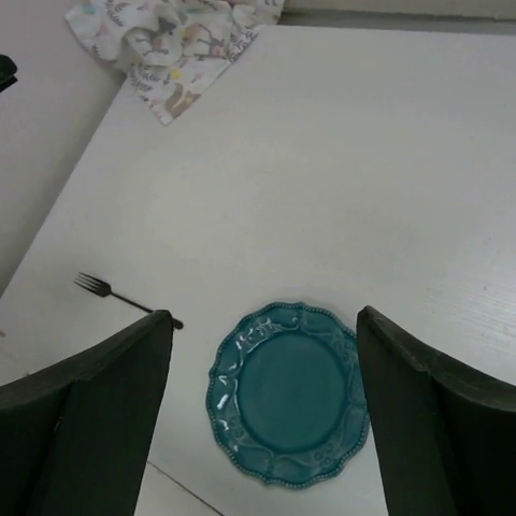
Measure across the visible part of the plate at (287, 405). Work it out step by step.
Actual span: about 20.7 cm
Edges: (269, 304), (300, 488)
Span in the image = sqrt((300 - 269)^2 + (488 - 304)^2) = 187 px
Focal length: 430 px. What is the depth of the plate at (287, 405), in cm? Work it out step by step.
Distance = focal length * actual span / span in the image = 430 * 20.7 / 187 = 47.6 cm
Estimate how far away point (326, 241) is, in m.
0.547
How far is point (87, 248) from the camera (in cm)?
70.7
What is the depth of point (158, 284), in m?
0.628
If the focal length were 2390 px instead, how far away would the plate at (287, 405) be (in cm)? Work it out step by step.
Distance = focal length * actual span / span in the image = 2390 * 20.7 / 187 = 264.6 cm
